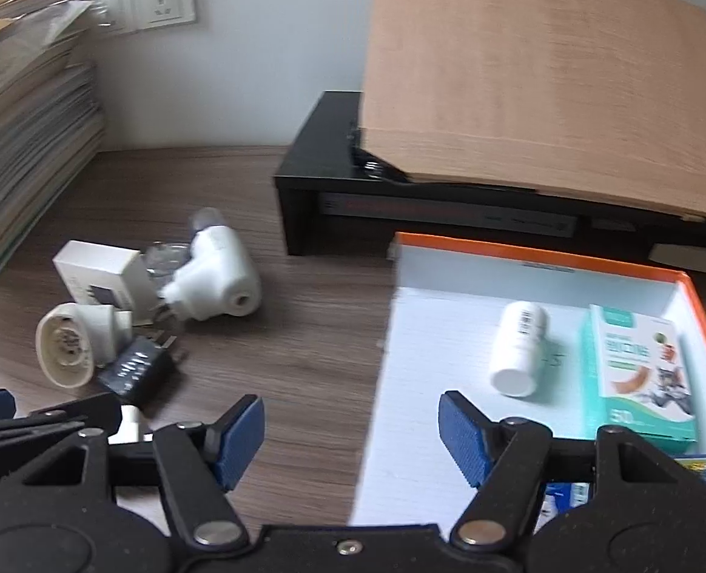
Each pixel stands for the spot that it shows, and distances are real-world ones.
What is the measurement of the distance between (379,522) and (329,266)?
0.676ft

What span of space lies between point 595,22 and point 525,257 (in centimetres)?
24.6

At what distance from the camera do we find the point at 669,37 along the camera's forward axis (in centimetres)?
31.0

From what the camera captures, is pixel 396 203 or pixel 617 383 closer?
pixel 617 383

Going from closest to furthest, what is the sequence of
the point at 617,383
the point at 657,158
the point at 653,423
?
1. the point at 653,423
2. the point at 617,383
3. the point at 657,158

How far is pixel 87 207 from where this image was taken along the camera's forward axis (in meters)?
0.45

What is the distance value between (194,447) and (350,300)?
0.25m

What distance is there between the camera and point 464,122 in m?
0.31

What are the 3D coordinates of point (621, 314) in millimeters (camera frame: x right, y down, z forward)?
(181, 18, 267)

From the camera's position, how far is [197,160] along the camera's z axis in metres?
0.51

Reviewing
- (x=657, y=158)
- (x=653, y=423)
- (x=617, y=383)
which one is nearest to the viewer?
(x=653, y=423)

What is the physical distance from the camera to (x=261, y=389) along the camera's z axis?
278 millimetres

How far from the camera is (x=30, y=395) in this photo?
26.7cm

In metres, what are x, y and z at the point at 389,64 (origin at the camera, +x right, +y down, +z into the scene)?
(0.029, -0.176, 0.329)

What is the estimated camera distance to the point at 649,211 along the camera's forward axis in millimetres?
283

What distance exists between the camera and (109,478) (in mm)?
67

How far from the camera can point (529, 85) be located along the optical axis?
0.31m

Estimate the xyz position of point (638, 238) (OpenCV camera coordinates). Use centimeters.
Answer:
(27.1, -4.6, 36.7)

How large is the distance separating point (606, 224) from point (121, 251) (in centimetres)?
42.0

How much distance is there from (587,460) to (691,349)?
0.25m

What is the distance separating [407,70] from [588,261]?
198mm

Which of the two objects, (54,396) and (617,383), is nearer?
(617,383)

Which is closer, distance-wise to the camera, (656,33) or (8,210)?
(656,33)
